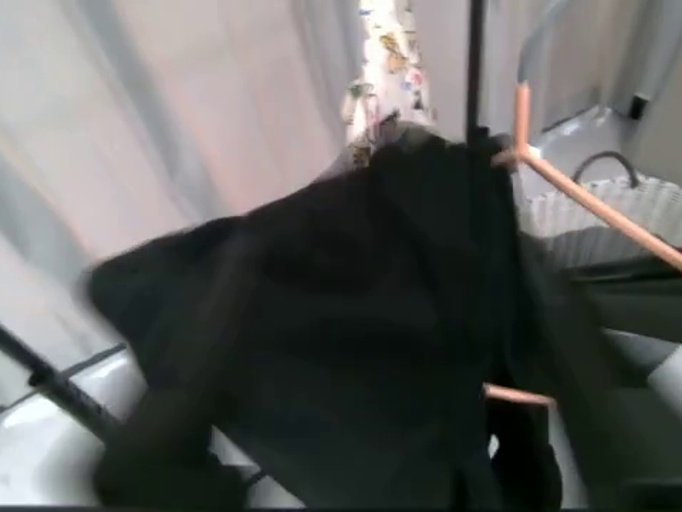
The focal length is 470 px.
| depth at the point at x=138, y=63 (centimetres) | 108.2 |
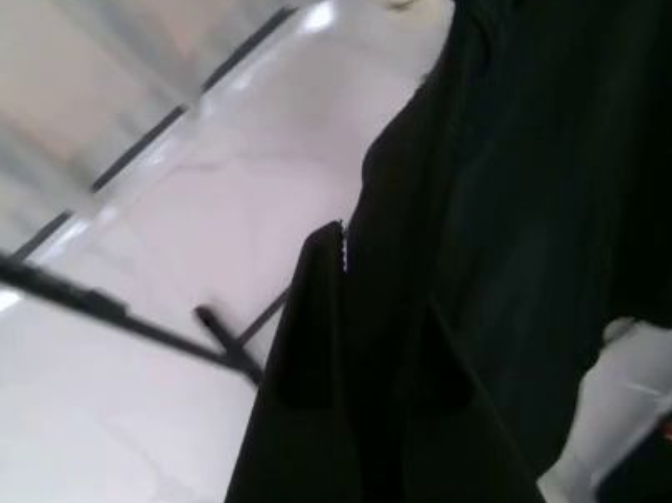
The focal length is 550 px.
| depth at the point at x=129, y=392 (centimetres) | 117.9 |
